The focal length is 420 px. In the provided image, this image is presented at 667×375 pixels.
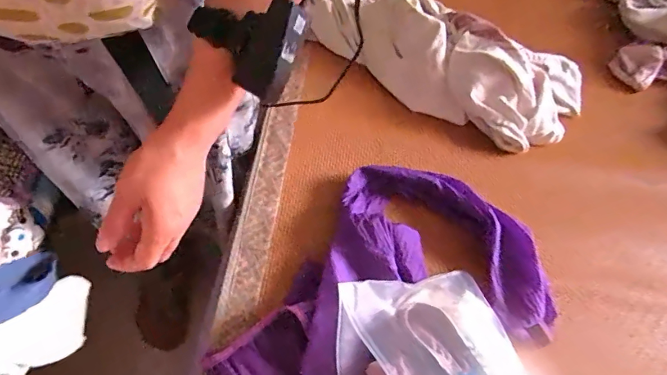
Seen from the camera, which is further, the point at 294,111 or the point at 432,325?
the point at 294,111

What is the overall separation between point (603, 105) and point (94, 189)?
0.955 metres

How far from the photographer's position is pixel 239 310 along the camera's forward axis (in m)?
0.542

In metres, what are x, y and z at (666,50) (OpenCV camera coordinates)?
(0.577, -0.244, 0.789)

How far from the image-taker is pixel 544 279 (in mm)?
593

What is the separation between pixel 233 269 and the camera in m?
0.568

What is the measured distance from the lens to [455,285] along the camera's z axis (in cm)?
56.7

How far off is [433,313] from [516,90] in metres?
0.398

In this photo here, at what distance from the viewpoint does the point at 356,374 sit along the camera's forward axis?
473 millimetres

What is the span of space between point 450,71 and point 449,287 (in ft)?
1.172

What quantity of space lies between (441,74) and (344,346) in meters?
0.473

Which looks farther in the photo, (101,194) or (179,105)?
(101,194)

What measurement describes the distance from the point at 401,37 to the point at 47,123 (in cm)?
56.4

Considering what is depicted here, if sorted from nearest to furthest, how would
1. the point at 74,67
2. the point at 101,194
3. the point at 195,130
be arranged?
the point at 195,130, the point at 74,67, the point at 101,194

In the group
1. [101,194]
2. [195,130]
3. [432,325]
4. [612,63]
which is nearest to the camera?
[195,130]

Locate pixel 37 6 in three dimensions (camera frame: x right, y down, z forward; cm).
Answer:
(-17.0, -10.4, 21.9)

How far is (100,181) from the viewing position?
0.554 metres

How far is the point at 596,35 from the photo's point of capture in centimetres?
89.0

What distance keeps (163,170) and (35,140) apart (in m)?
0.252

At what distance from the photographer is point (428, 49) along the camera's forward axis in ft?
2.371

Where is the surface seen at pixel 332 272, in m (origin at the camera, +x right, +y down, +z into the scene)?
(-0.004, 0.106, 0.549)

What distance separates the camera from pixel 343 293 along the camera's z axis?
18.51 inches

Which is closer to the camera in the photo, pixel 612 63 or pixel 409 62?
pixel 409 62
